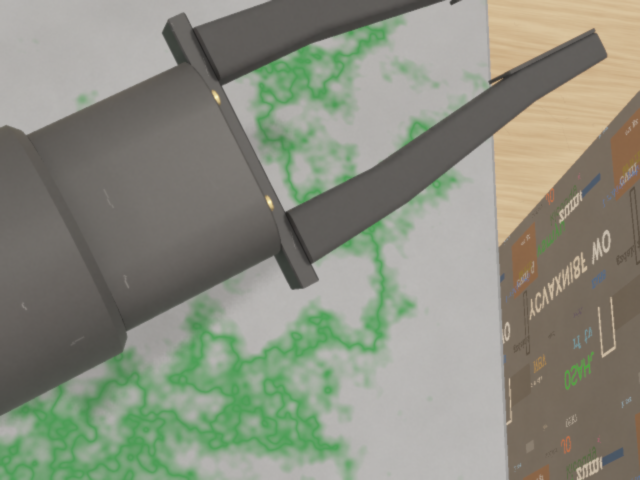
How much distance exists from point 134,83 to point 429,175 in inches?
9.05

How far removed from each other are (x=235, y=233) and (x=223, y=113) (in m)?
0.038

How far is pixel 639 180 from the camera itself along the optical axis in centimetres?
81.0

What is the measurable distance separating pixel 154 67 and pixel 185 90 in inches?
8.87

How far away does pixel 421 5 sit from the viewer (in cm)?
37.7

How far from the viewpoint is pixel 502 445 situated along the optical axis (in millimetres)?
519

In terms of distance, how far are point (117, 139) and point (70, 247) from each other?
0.125 ft

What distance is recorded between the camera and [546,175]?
1449mm

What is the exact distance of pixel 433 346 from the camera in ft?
1.740

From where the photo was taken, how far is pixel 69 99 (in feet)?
1.774

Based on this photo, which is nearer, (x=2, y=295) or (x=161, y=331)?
(x=2, y=295)

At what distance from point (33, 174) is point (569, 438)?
0.650 m

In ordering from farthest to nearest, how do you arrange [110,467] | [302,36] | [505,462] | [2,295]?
[505,462], [110,467], [302,36], [2,295]

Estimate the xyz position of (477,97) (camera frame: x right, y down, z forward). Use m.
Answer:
(0.050, -0.045, 0.377)

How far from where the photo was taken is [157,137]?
1.092 ft

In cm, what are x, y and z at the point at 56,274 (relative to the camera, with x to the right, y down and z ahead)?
(-6.9, 0.9, 30.8)

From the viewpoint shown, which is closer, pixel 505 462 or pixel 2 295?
pixel 2 295

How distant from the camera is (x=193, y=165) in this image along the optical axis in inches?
13.18

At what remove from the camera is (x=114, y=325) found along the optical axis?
1.058 ft

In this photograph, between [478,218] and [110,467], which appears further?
[478,218]

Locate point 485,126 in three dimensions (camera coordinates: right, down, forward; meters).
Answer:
(0.052, -0.035, 0.368)

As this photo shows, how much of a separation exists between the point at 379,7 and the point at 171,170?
0.084m

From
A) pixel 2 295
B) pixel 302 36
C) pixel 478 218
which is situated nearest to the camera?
pixel 2 295
